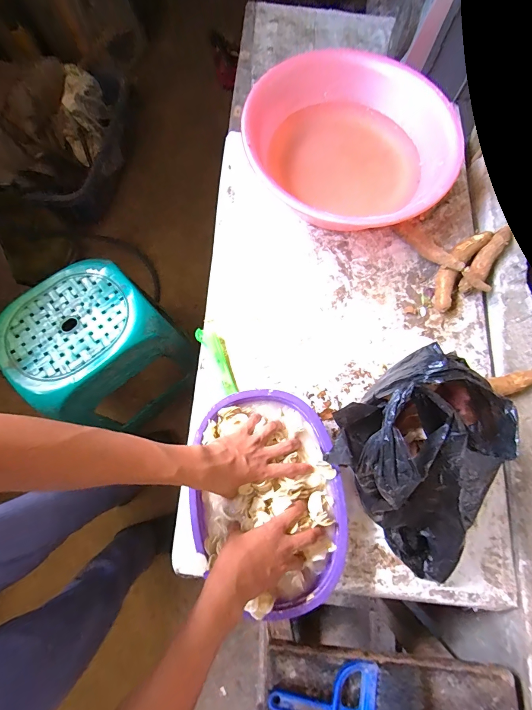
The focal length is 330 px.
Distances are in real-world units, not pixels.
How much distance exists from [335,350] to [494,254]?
14.83 inches

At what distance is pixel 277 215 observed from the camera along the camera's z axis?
0.713 metres

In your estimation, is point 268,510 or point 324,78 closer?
point 268,510

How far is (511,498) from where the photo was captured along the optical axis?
1.846 feet

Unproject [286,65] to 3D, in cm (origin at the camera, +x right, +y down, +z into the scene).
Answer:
(4.4, -61.7, 70.6)

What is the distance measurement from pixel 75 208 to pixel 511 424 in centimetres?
147.7

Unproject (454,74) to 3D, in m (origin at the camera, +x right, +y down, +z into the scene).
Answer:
(0.436, -0.647, 0.765)

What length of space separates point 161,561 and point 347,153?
140.4 centimetres

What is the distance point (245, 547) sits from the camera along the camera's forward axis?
1.334ft

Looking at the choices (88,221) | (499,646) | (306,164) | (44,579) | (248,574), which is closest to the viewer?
(248,574)

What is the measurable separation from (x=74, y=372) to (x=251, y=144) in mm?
576

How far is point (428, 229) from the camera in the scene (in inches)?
28.01

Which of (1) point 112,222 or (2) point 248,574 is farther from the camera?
(1) point 112,222

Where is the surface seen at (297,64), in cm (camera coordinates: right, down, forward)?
(6.8, -62.3, 71.1)

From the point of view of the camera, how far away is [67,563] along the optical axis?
0.997 m

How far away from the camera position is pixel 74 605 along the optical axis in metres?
0.627

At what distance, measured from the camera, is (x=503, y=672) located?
0.484m

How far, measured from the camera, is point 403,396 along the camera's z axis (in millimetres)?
294

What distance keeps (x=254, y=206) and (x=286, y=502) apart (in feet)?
1.944

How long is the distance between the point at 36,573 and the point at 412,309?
1.240 meters

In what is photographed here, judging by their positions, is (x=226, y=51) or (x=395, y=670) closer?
(x=395, y=670)

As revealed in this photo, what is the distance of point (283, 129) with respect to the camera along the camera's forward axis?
0.721m

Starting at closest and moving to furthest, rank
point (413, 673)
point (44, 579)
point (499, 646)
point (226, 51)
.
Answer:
point (413, 673), point (499, 646), point (44, 579), point (226, 51)
